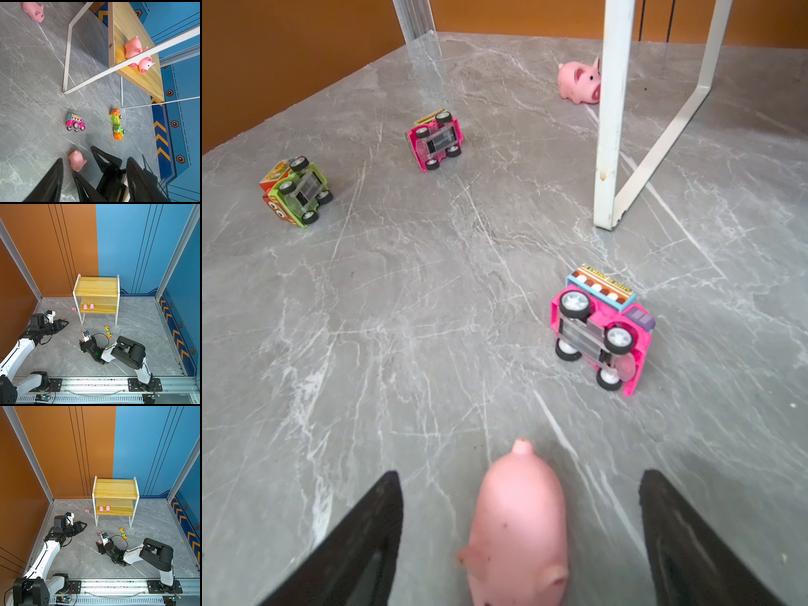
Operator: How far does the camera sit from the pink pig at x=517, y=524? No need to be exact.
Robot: 4 in
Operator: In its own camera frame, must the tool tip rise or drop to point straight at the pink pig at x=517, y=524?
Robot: down
